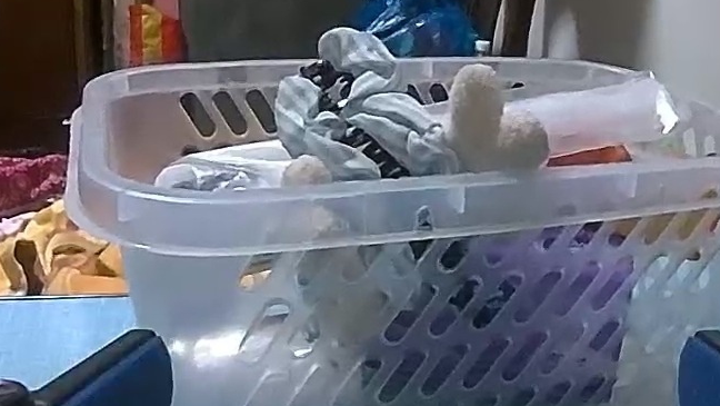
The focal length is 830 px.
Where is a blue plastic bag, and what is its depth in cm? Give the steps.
Pixel: (413, 11)
Edge pixels: (352, 21), (463, 5)
Span in the image = sqrt((463 - 352)^2 + (21 - 5)^2) = 112 px
True span: about 25.3 cm
Depth = focal length * true span / span in the image = 830 * 25.3 / 112 = 187.5 cm
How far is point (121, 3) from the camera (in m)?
2.425
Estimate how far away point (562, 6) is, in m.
1.655
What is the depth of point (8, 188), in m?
1.142
